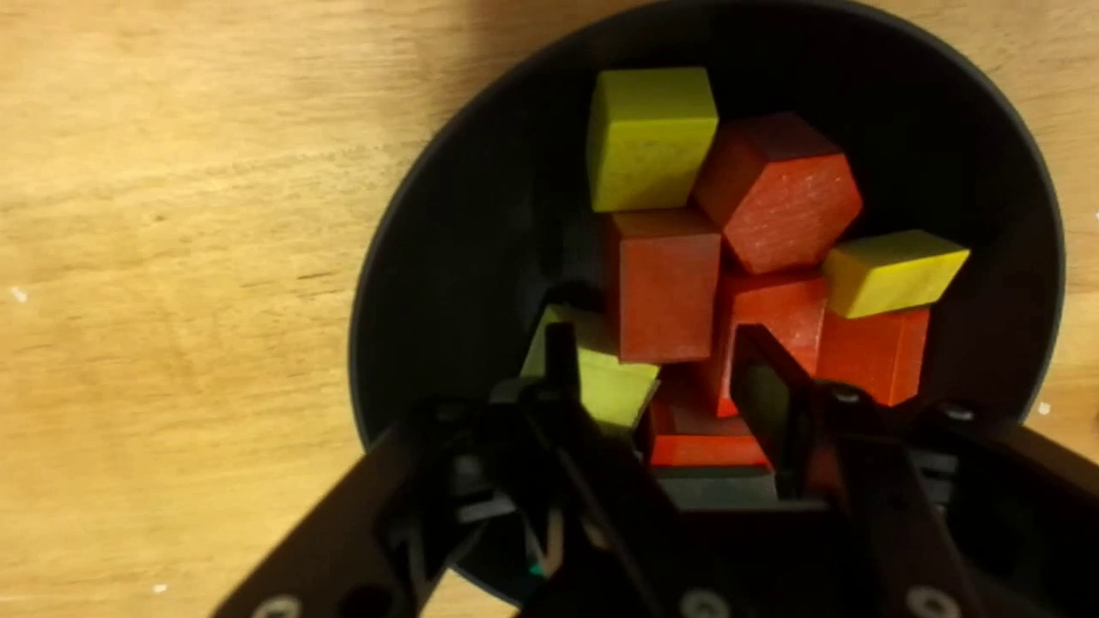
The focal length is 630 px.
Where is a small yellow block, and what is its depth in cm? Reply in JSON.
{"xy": [898, 274], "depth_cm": 16.6}
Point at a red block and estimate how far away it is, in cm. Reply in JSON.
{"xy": [668, 296], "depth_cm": 16.9}
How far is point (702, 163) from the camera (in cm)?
17.3
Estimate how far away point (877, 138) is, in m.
0.16
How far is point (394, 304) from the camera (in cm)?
15.6
